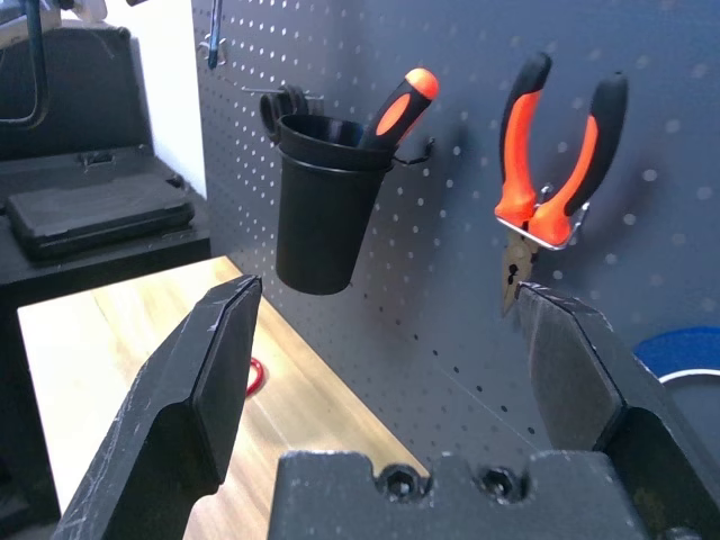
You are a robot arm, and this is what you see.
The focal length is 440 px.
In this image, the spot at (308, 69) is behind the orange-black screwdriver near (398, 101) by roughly 159mm.
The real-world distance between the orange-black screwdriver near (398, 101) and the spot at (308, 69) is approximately 196mm.
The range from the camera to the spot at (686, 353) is 226mm.
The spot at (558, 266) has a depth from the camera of 276mm.
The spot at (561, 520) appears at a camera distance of 54mm.
